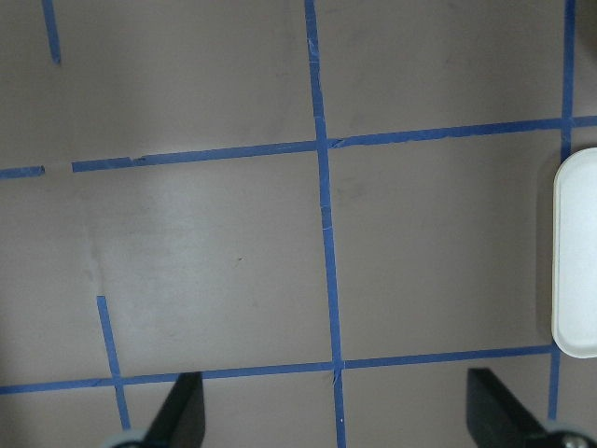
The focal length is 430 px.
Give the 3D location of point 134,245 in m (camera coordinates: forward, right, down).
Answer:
(0.454, -0.173, 0.023)

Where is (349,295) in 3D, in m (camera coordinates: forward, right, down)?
(0.463, 0.052, 0.076)

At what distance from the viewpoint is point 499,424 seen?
0.12 metres

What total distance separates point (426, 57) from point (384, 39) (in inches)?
1.70

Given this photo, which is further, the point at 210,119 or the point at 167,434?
the point at 210,119

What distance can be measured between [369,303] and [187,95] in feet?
0.93

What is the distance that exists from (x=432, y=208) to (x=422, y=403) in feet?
0.74

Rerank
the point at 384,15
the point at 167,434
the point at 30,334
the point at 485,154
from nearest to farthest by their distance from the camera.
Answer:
the point at 167,434
the point at 384,15
the point at 485,154
the point at 30,334

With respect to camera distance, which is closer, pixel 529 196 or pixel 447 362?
pixel 529 196

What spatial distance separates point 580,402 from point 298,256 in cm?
36.4

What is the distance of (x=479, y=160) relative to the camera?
431 mm

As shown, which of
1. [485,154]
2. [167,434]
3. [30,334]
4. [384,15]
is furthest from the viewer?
[30,334]

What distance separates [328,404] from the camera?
19.37 inches

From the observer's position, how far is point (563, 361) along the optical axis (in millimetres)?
478

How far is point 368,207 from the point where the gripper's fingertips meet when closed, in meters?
0.30

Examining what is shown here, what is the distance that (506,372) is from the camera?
18.96 inches

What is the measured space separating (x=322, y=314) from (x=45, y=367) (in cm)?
31.7

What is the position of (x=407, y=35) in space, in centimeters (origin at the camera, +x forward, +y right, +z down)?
(40.6, 10.0, -17.7)

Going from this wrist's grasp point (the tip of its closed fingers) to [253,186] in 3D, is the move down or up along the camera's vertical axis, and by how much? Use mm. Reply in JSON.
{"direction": "up", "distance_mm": 96}

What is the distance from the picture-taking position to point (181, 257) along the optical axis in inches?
17.95

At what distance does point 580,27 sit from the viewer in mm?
402

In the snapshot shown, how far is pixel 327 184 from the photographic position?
43.8 centimetres

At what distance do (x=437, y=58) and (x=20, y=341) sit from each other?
52.9 centimetres

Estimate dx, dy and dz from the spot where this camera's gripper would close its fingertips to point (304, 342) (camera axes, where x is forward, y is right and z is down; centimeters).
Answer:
(31.6, -0.7, 7.2)

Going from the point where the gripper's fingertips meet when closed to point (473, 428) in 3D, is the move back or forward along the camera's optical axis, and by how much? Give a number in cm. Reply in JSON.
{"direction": "back", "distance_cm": 2.1}

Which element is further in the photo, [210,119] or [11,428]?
[11,428]

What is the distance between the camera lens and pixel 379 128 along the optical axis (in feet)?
1.40
